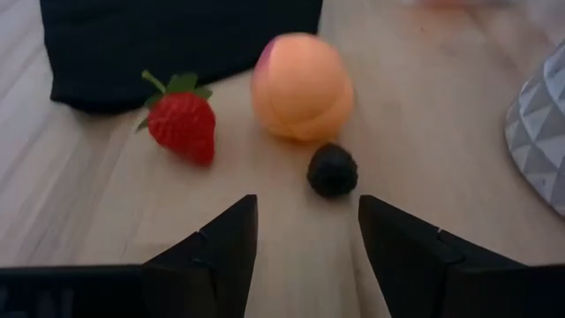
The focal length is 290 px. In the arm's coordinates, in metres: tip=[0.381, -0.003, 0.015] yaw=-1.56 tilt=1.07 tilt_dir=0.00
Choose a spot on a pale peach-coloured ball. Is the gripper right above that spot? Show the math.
Pale peach-coloured ball: at (301, 86)
Spot straight below the gripper: (306, 235)
Error right in the picture: about -0.002 m
Error up in the picture: about 0.049 m
Picture right, in the arm's axes = (cos(yaw), sin(yaw)) = (cos(-1.56), sin(-1.56)) = (0.011, -1.000)
Picture up, in the arm's axes = (-sin(yaw), cos(yaw)) = (1.000, 0.011)
Move = error right * picture right + error up * picture up = -0.002 * (0.011, -1.000) + 0.049 * (1.000, 0.011) = (0.049, 0.003) m
Goal = tip + move = (0.381, -0.003) + (0.049, 0.003) = (0.430, 0.000) m
Distance to move = sqrt(0.049^2 + 0.003^2) = 0.049 m
Lined up (within 0.02 m)? 0.049 >= 0.02, so no
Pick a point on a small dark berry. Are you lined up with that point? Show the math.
Small dark berry: at (333, 170)
Spot straight below the gripper: (306, 235)
Error right in the picture: about 0.011 m
Error up in the picture: about 0.022 m
Picture right, in the arm's axes = (cos(yaw), sin(yaw)) = (cos(-1.56), sin(-1.56)) = (0.011, -1.000)
Picture up, in the arm's axes = (-sin(yaw), cos(yaw)) = (1.000, 0.011)
Move = error right * picture right + error up * picture up = 0.011 * (0.011, -1.000) + 0.022 * (1.000, 0.011) = (0.022, -0.011) m
Goal = tip + move = (0.381, -0.003) + (0.022, -0.011) = (0.403, -0.014) m
Distance to move = sqrt(0.022^2 + (-0.011)^2) = 0.025 m
Lined up (within 0.02 m)? 0.025 >= 0.02, so no
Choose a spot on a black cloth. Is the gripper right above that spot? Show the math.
Black cloth: at (177, 44)
Spot straight below the gripper: (306, 235)
Error right in the picture: about -0.087 m
Error up in the picture: about 0.140 m
Picture right, in the arm's axes = (cos(yaw), sin(yaw)) = (cos(-1.56), sin(-1.56)) = (0.011, -1.000)
Picture up, in the arm's axes = (-sin(yaw), cos(yaw)) = (1.000, 0.011)
Move = error right * picture right + error up * picture up = -0.087 * (0.011, -1.000) + 0.140 * (1.000, 0.011) = (0.139, 0.089) m
Goal = tip + move = (0.381, -0.003) + (0.139, 0.089) = (0.520, 0.086) m
Distance to move = sqrt(0.139^2 + 0.089^2) = 0.165 m
Lined up (within 0.02 m)? 0.165 >= 0.02, so no
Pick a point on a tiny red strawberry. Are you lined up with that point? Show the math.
Tiny red strawberry: at (181, 126)
Spot straight below the gripper: (306, 235)
Error right in the picture: about -0.058 m
Error up in the picture: about 0.041 m
Picture right, in the arm's axes = (cos(yaw), sin(yaw)) = (cos(-1.56), sin(-1.56)) = (0.011, -1.000)
Picture up, in the arm's axes = (-sin(yaw), cos(yaw)) = (1.000, 0.011)
Move = error right * picture right + error up * picture up = -0.058 * (0.011, -1.000) + 0.041 * (1.000, 0.011) = (0.040, 0.058) m
Goal = tip + move = (0.381, -0.003) + (0.040, 0.058) = (0.421, 0.055) m
Distance to move = sqrt(0.040^2 + 0.058^2) = 0.070 m
Lined up (within 0.02 m)? 0.070 >= 0.02, so no
